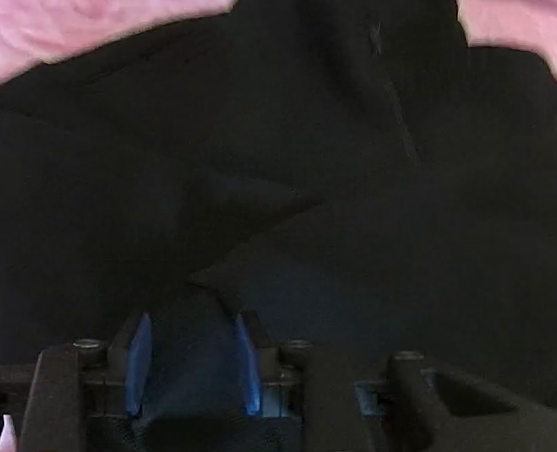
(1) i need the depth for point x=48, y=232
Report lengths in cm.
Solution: 19.8 cm
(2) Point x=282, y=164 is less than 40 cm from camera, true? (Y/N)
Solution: Y
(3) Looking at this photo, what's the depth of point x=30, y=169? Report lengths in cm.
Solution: 20.8 cm
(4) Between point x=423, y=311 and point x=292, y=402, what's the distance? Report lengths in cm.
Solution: 13.4 cm
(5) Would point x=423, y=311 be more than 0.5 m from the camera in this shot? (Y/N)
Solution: N
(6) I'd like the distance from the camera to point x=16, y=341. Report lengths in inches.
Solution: 6.8 in
